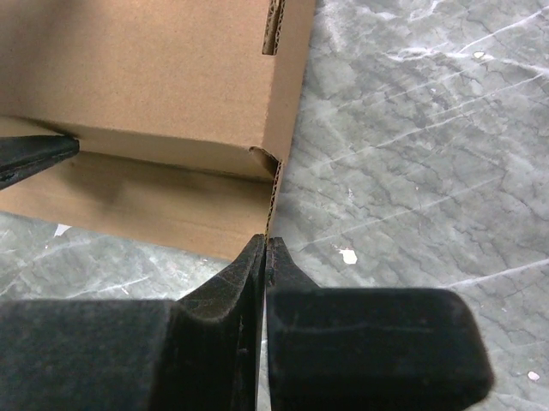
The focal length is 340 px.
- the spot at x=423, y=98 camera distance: 0.16 meters
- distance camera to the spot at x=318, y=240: 0.17 meters
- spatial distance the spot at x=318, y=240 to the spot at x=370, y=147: 0.05 meters
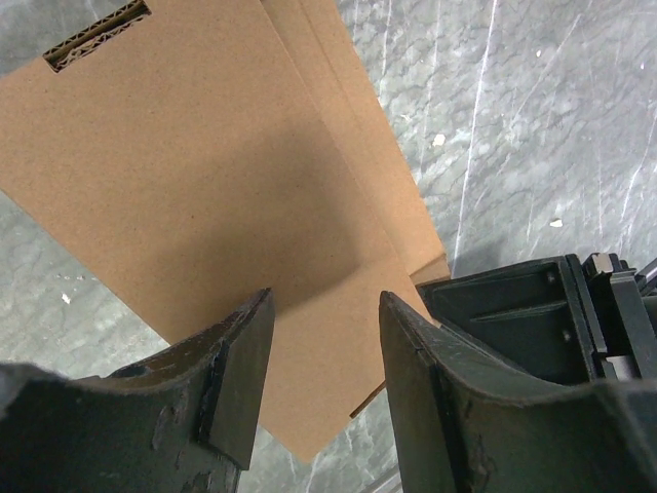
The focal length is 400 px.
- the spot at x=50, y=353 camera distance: 0.17 meters
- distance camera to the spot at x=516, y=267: 0.21 meters
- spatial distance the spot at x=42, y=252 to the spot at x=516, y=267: 0.22 meters
